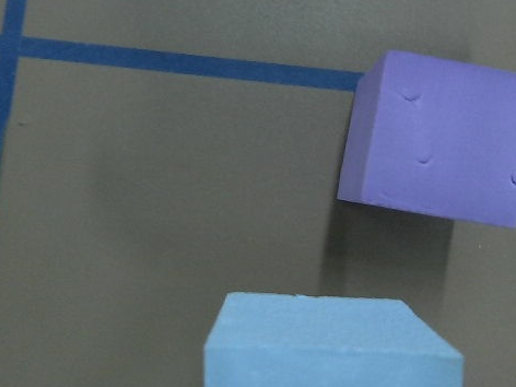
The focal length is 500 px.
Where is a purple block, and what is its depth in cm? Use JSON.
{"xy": [440, 130], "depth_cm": 19.1}
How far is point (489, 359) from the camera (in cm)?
24.9
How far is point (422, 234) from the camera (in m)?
0.250
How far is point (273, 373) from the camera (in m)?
0.114
